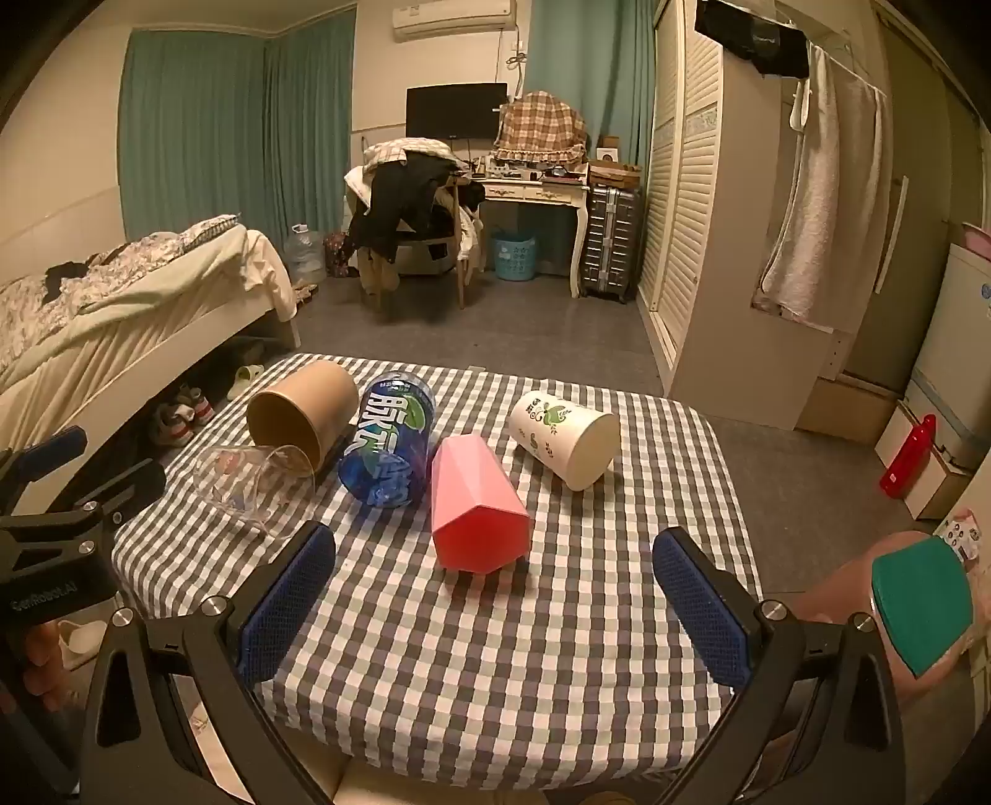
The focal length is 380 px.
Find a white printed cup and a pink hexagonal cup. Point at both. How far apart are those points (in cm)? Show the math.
White printed cup: pixel (576, 439), depth: about 29.0 cm
Pink hexagonal cup: pixel (480, 521), depth: about 23.0 cm
Difference in the image plane: about 8.5 cm
Depth difference = 29.0 - 23.0 = 6.0 cm
Distance = sqrt(difference in the image plane^2 + depth difference^2) = sqrt(8.5^2 + 6.0^2) = 10.4 cm
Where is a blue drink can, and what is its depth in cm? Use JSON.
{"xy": [383, 468], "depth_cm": 27.2}
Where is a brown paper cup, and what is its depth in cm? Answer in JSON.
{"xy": [308, 409], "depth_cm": 28.8}
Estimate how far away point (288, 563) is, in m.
0.082
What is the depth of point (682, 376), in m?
1.258
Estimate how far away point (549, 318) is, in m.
2.003
